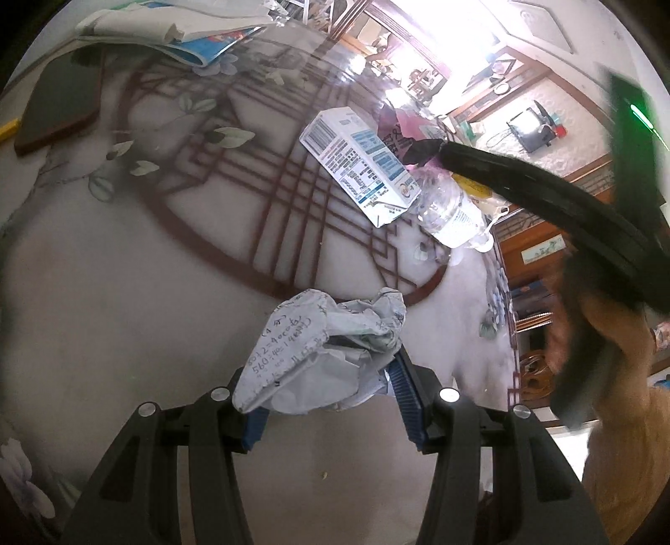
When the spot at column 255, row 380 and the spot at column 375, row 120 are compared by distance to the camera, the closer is the spot at column 255, row 380.
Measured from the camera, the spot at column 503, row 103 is 98.2in away.
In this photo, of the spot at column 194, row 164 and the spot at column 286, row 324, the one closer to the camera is the spot at column 286, row 324.
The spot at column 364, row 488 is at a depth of 5.3in.
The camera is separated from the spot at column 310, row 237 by 7.0in.
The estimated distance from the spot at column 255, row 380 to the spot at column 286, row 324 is 0.9in.
